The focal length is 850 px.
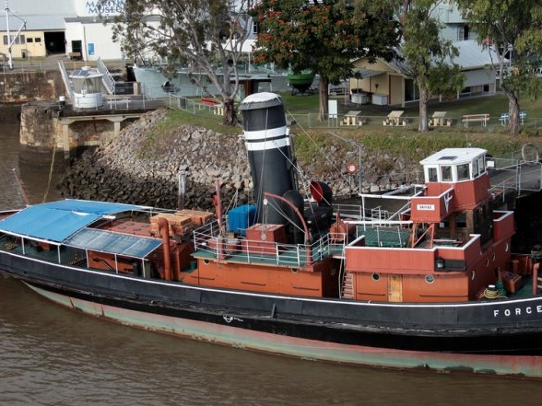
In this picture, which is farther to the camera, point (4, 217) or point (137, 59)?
point (137, 59)

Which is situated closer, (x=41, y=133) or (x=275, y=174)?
(x=275, y=174)

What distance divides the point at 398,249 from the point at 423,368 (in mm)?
2981

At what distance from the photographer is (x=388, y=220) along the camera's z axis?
67.2 ft

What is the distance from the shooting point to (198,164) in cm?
3772

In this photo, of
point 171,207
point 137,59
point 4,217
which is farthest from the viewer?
point 137,59

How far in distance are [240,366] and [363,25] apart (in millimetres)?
20164

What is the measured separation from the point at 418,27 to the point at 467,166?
582 inches

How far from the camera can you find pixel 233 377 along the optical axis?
823 inches

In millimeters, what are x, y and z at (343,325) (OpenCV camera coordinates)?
(1715, 2907, 20152)

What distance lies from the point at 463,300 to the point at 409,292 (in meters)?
1.27

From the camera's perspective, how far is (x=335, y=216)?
2399 cm

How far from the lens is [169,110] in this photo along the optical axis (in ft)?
143

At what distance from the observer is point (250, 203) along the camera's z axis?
105 feet

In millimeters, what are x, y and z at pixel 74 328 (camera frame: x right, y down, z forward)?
(-5498, 3506, 24061)

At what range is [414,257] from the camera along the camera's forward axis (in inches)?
777

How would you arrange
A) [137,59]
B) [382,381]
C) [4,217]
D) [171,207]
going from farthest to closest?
[137,59] > [171,207] > [4,217] > [382,381]

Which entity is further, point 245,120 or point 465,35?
point 465,35

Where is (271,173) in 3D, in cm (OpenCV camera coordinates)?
(1, -78, 2250)

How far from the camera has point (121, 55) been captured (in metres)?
63.0

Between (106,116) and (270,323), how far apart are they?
2521cm

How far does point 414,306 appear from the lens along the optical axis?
64.3 feet

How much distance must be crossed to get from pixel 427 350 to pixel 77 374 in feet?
28.3
